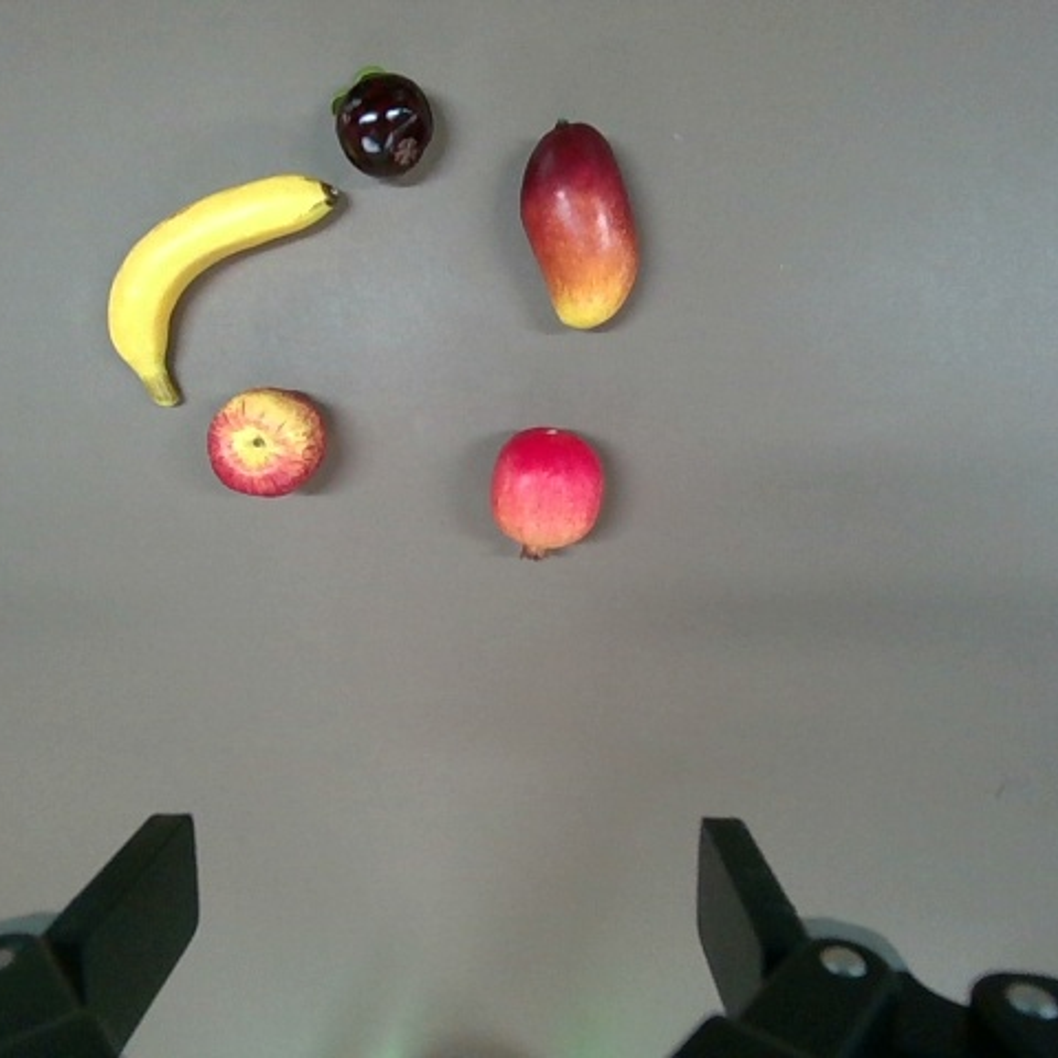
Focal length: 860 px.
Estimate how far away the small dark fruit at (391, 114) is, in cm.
52.1
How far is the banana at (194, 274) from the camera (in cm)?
57.6
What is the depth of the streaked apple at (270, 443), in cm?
54.4
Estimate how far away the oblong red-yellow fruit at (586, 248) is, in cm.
51.3
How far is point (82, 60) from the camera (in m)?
0.568
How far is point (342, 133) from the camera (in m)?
0.528
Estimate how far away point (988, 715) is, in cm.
61.1
